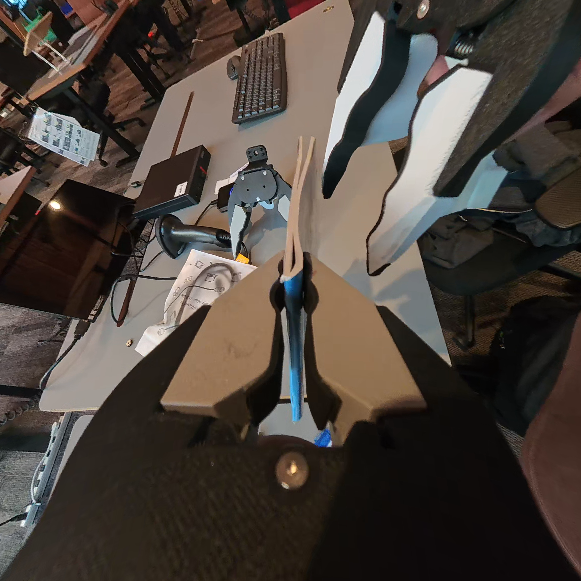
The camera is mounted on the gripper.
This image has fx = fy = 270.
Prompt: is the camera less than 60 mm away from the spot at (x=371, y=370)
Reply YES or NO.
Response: NO.

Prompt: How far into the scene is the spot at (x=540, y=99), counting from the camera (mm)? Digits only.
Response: 79

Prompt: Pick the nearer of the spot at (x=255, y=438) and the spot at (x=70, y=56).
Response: spot at (x=255, y=438)

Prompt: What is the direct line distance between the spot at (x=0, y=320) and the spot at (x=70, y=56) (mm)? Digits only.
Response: 2299

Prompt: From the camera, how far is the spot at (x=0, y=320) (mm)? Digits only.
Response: 2394

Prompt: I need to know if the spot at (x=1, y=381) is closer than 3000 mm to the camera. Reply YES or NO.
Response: YES.

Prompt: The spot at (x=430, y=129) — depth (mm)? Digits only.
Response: 105

